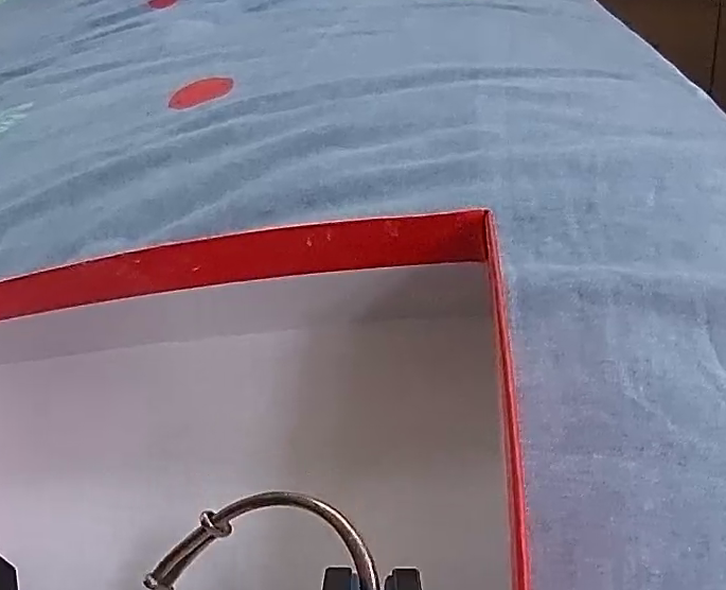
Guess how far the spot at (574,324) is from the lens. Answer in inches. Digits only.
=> 7.7
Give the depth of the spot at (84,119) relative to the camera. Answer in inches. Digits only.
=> 16.8
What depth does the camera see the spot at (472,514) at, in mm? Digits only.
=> 148
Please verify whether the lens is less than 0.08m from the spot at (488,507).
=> no
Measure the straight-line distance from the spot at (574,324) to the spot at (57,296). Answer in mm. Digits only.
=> 170
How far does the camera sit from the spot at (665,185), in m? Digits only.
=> 0.260
